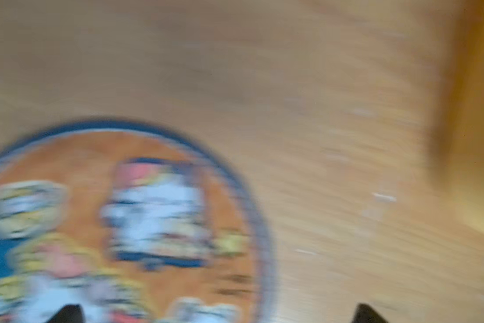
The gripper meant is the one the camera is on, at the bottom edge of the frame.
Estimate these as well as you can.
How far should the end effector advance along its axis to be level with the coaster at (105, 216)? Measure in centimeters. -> 6.4 centimeters.
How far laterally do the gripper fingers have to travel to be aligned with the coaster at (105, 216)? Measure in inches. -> Left by 2.1 inches.
